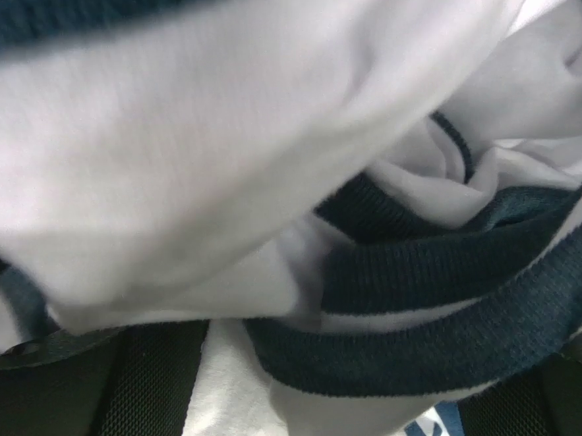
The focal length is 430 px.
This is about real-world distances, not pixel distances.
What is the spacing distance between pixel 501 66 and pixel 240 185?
0.07 meters

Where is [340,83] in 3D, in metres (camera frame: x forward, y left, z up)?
(0.070, -0.008, 0.022)

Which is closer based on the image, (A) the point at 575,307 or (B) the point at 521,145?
(A) the point at 575,307

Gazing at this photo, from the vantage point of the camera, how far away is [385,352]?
0.262ft

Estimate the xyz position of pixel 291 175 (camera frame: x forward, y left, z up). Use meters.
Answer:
(0.075, 0.000, 0.007)

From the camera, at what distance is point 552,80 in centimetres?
9.4

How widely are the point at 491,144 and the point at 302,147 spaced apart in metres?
0.05

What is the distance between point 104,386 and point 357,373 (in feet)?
0.15

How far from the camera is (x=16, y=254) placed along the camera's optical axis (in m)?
0.08

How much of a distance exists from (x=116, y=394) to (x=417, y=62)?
0.08m

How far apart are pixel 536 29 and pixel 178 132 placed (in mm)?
82

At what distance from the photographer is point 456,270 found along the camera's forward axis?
0.08m

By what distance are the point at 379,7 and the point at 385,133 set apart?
0.02 m

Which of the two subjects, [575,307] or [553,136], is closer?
[575,307]

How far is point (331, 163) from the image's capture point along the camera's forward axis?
7.6cm

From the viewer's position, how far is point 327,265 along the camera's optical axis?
0.09 metres

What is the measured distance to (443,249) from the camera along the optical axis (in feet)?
0.28

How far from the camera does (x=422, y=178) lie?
0.09 meters

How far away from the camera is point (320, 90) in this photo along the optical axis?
2.74 inches

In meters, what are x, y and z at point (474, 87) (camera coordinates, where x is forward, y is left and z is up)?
(0.096, -0.043, 0.031)

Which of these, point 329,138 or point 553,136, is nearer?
point 329,138
